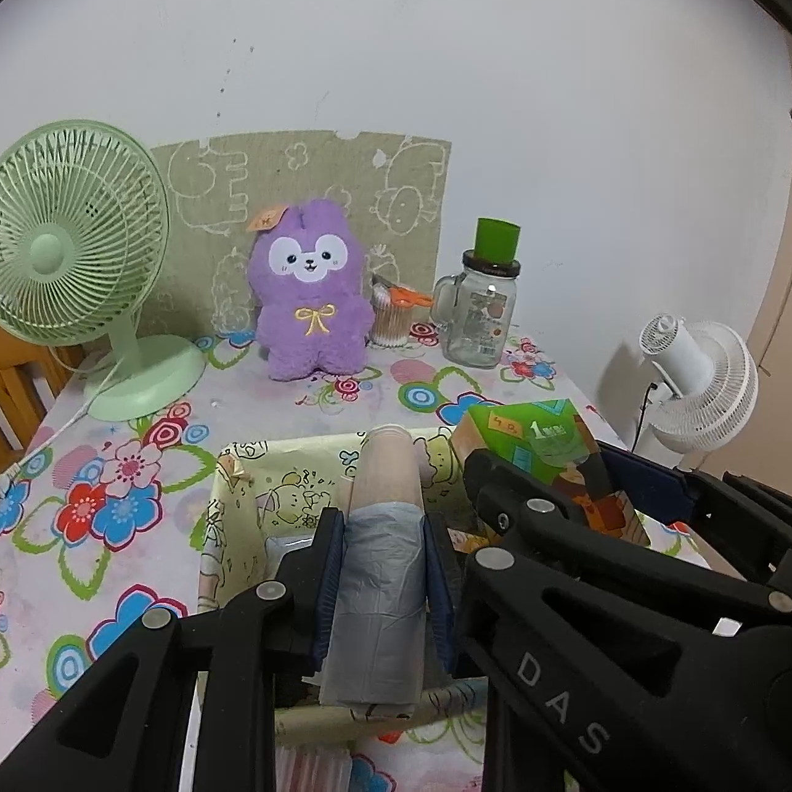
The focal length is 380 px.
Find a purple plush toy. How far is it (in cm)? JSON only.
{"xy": [306, 264], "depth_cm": 38.9}
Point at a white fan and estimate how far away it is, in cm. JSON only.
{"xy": [704, 404], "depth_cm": 51.1}
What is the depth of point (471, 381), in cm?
45.0
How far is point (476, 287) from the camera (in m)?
0.42
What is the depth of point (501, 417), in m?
0.13
